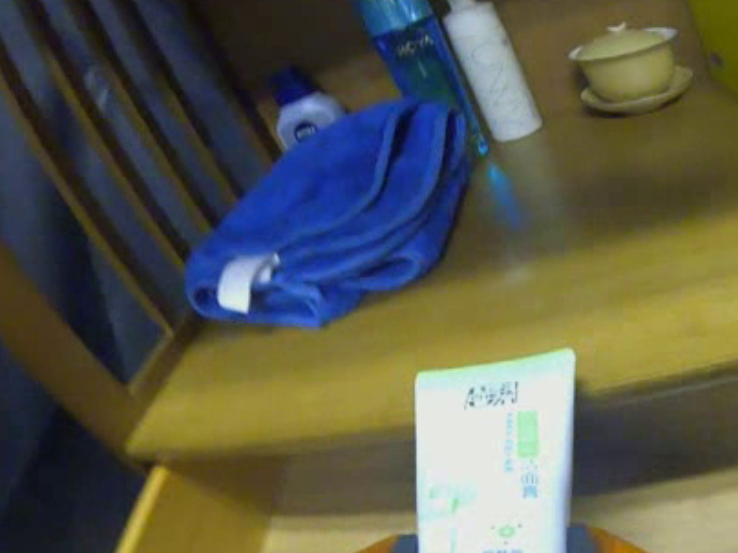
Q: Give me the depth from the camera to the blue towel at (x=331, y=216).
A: 35.2 centimetres.
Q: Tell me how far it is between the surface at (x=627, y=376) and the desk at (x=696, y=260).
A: 8.5 centimetres.
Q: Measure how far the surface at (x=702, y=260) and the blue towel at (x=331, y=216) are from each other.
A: 20.7 centimetres.
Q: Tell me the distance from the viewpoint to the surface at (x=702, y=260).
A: 24.9 centimetres.
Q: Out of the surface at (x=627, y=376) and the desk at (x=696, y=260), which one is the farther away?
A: The desk at (x=696, y=260).
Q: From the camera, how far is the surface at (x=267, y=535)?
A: 38.4 centimetres.
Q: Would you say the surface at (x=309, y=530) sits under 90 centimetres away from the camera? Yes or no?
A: Yes.
